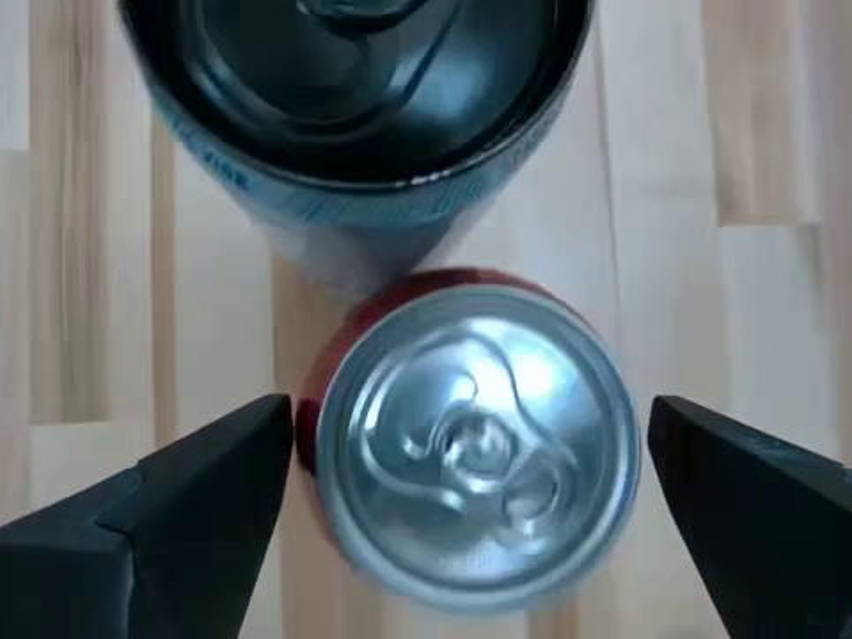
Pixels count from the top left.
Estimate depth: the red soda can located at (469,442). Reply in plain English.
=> The z-distance from the camera to the red soda can located at (469,442) is 9.3 centimetres.
